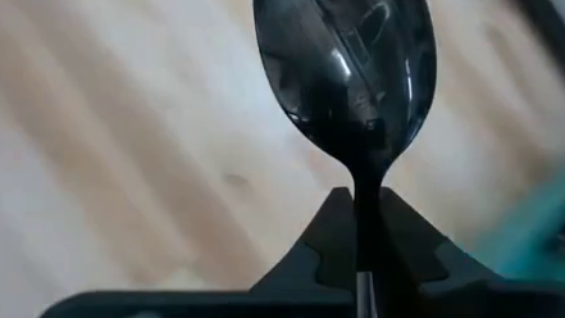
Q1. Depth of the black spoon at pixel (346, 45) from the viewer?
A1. Maybe 3.8 in.

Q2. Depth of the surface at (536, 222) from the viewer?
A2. Maybe 12.0 in.

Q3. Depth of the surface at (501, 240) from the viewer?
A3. Maybe 12.9 in.

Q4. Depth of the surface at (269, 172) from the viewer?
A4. Maybe 13.1 in.

